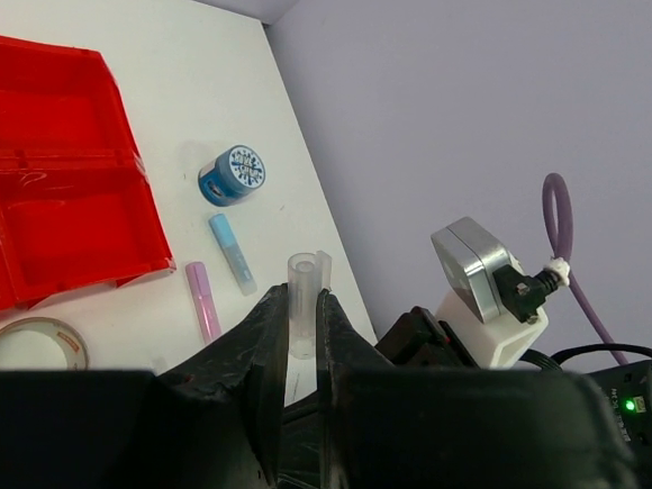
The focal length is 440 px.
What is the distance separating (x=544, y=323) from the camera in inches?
8.26

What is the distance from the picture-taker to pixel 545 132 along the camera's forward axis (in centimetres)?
63.9

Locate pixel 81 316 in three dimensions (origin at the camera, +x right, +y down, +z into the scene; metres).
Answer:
(-0.251, 0.074, 0.446)

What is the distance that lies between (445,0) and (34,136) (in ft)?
1.973

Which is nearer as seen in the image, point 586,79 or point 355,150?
point 586,79

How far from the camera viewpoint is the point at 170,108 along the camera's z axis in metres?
0.613

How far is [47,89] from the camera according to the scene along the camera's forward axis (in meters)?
0.475

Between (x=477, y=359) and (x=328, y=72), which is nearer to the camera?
(x=477, y=359)

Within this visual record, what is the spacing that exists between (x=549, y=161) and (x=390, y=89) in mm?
283

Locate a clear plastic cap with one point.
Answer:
(304, 304)

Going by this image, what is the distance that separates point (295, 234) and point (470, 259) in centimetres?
53.8

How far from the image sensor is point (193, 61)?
0.674 metres

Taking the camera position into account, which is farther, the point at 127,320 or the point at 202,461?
the point at 127,320

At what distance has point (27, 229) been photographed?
0.430 meters

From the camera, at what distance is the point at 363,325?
0.803 m

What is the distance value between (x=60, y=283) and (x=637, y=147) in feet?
2.258

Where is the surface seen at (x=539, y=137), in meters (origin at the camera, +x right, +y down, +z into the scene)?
(0.310, -0.156, 0.646)

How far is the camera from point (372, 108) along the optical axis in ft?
2.574
